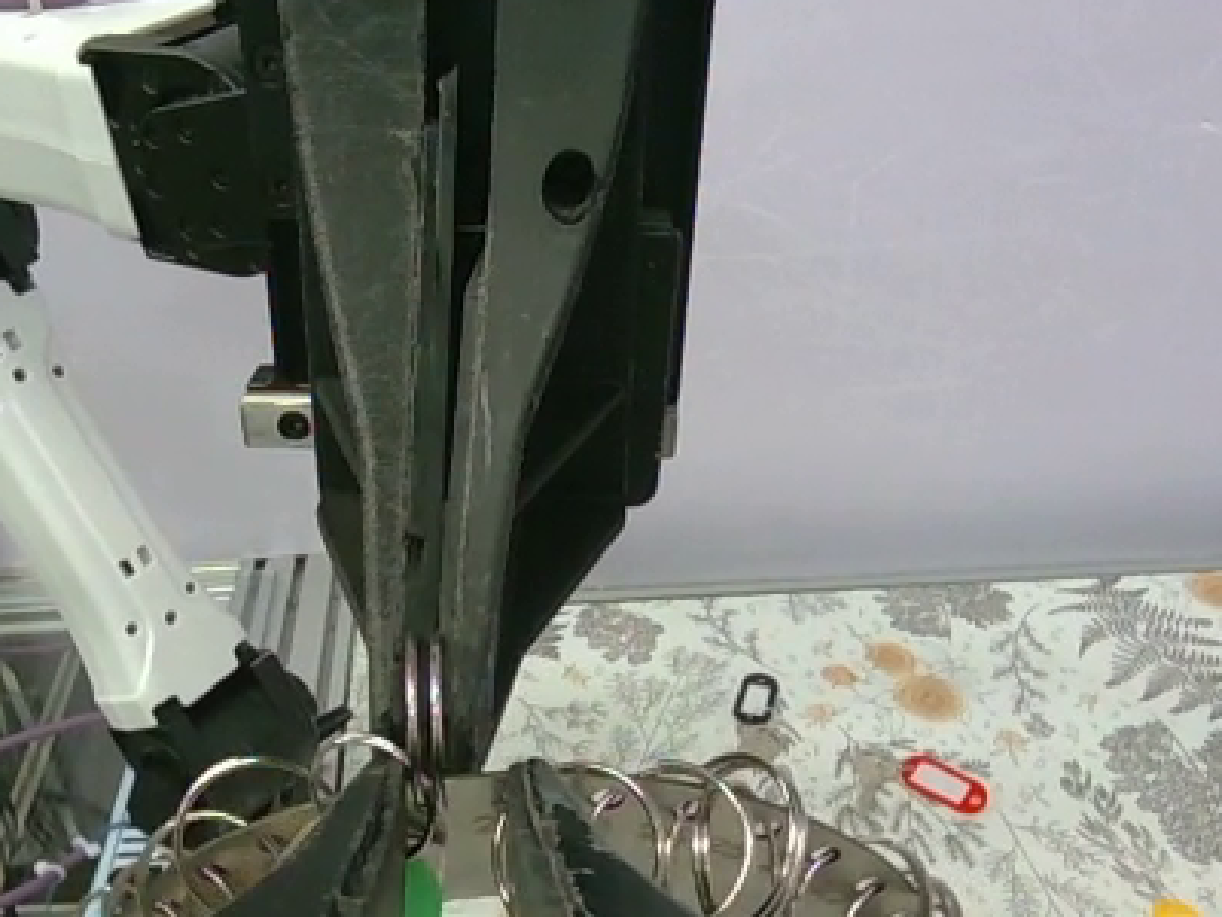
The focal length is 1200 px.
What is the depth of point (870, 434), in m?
0.819
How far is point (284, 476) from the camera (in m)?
0.846
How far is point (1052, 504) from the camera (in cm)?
85.4
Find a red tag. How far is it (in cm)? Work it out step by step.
Pixel: (930, 778)
Edge pixels: (903, 763), (985, 804)
Apparent size = √((985 - 903)² + (804 - 763)²) = 92 px
Real size ≈ 4.8 cm
Distance from the camera = focal length · real size / apparent size = 1200 · 4.8 / 92 = 62.6 cm
